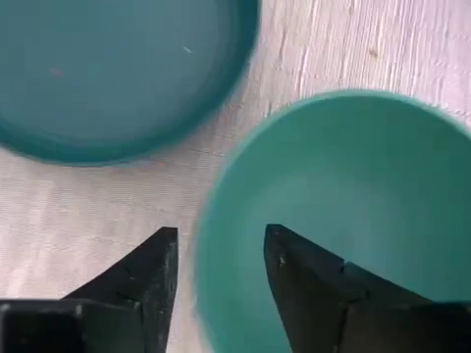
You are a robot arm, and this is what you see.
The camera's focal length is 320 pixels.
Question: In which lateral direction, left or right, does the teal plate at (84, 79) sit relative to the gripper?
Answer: left

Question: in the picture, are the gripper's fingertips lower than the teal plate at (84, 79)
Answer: yes

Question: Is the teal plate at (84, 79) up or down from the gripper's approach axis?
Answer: up

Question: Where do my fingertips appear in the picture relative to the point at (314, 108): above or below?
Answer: below

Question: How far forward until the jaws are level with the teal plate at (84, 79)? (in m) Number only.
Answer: 0.128

